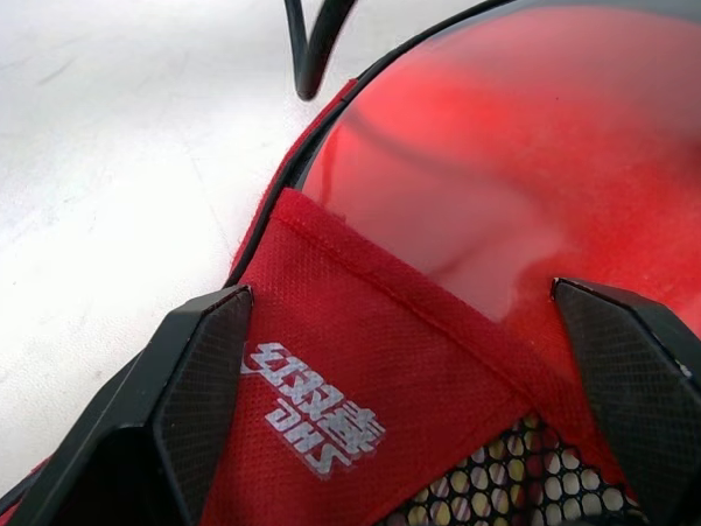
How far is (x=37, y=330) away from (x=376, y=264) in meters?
0.097

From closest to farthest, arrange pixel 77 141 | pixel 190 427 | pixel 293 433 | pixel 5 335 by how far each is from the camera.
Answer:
pixel 190 427 < pixel 293 433 < pixel 5 335 < pixel 77 141

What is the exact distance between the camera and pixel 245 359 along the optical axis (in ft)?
0.316

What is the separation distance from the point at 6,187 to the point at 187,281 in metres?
0.083

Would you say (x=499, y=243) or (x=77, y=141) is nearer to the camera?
(x=499, y=243)

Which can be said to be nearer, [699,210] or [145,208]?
[699,210]

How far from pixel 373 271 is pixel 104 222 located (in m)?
0.094

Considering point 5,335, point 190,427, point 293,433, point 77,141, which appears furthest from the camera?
point 77,141

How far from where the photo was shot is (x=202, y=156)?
0.511 ft

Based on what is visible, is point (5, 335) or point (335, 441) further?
point (5, 335)

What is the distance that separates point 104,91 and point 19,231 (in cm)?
6.7

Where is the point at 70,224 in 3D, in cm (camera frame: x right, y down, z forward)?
(-8.9, -1.2, 14.5)

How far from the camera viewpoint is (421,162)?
11.6cm

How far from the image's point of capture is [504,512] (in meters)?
0.084

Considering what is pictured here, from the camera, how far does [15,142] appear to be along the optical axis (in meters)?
0.168

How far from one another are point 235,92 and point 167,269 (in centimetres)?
7.6

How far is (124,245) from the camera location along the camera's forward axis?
139 mm

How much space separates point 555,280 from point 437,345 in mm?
29

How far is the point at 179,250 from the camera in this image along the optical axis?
5.38 inches

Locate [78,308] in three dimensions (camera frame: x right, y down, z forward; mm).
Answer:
(-77, 13, 129)

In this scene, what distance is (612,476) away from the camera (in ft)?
0.269

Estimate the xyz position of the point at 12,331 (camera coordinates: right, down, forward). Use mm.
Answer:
(-94, 19, 127)

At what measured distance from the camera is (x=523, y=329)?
0.098m
